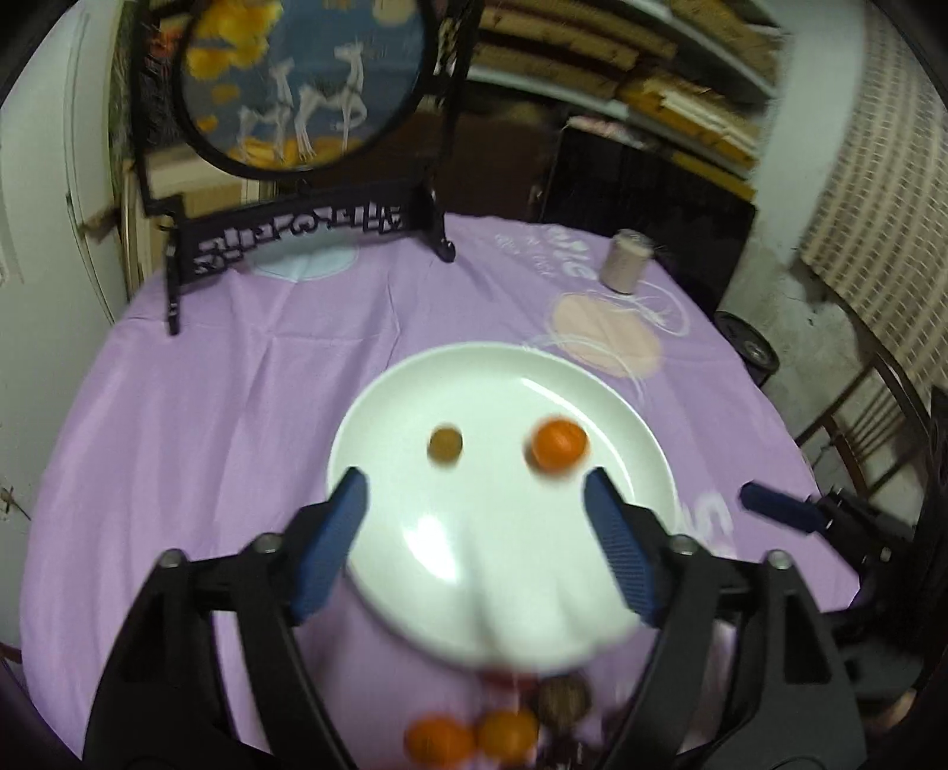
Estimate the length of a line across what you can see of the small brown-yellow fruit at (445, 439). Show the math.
True size: about 3.0 cm
Endpoints: (443, 465), (447, 425)
Apparent size = sqrt((447 - 443)^2 + (465 - 425)^2) = 40 px
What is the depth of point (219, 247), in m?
0.35
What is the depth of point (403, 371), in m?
0.28
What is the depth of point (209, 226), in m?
0.32
